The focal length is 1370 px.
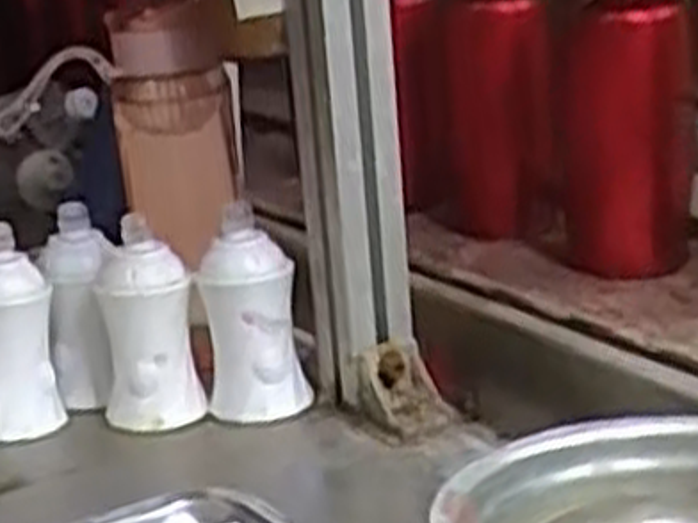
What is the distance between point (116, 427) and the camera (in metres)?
0.78

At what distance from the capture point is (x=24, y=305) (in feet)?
2.54

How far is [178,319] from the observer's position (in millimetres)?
773

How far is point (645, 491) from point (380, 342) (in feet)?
0.71

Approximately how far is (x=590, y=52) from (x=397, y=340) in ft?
0.82

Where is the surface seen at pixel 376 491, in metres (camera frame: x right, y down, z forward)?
(0.015, 0.121, 0.719)

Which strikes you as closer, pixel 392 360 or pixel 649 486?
pixel 649 486

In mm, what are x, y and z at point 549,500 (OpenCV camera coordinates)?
(86, 103, 592)

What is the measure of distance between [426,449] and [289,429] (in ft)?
0.28

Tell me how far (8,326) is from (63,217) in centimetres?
9.6

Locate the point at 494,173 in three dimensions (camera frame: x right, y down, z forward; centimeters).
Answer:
(10.9, -6.6, 105.3)

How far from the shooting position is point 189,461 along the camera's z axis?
758 mm

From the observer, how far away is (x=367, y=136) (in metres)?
0.73

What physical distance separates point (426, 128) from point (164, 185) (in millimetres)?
304

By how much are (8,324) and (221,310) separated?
0.12 metres

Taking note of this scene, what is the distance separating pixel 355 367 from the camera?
2.505 ft

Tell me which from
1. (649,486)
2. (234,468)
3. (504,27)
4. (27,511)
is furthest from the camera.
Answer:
(504,27)

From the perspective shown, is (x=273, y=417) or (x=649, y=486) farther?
(x=273, y=417)

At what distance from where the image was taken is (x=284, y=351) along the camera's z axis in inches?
30.51

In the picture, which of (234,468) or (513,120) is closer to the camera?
(234,468)

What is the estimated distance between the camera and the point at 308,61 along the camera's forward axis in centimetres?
73.4

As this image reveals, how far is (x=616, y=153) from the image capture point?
2.970ft

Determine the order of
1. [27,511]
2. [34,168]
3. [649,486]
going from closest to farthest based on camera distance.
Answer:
[649,486] < [27,511] < [34,168]
